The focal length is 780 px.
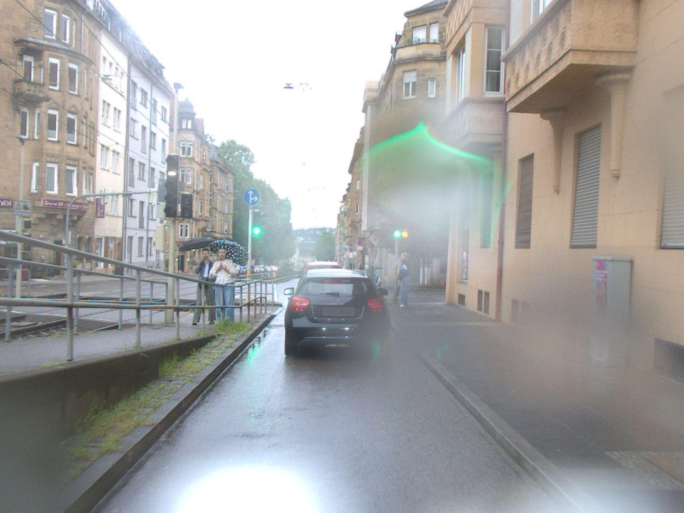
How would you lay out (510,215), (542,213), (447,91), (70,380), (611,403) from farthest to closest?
(447,91), (510,215), (542,213), (611,403), (70,380)

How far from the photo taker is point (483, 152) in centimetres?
2158

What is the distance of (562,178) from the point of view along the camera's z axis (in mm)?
14766

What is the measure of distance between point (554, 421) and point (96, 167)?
195ft

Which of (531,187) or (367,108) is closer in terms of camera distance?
(531,187)

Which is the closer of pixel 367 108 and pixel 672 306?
pixel 672 306

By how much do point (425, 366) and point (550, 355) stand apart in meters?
2.06

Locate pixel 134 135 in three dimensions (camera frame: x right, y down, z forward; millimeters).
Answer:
(-19570, -10821, 73283)

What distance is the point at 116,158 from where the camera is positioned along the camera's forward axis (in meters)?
67.9

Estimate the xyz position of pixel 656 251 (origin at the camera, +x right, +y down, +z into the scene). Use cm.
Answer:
(424, -6, 1043)

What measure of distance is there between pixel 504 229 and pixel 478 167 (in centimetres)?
403

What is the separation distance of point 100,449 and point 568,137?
11.2m

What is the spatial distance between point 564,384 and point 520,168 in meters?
9.48

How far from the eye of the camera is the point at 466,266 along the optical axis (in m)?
26.0

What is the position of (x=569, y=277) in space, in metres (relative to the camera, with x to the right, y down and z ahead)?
(4.16, 0.37, 14.10)

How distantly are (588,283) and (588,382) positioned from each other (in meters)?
3.62

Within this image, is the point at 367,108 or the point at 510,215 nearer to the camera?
the point at 510,215

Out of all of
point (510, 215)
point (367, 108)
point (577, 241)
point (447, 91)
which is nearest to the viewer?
point (577, 241)

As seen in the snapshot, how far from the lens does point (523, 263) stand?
57.5 feet

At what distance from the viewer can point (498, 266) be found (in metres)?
19.9

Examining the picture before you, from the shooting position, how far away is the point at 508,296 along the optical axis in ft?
61.3

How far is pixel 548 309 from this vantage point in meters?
15.4

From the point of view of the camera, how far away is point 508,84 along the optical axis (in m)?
15.2
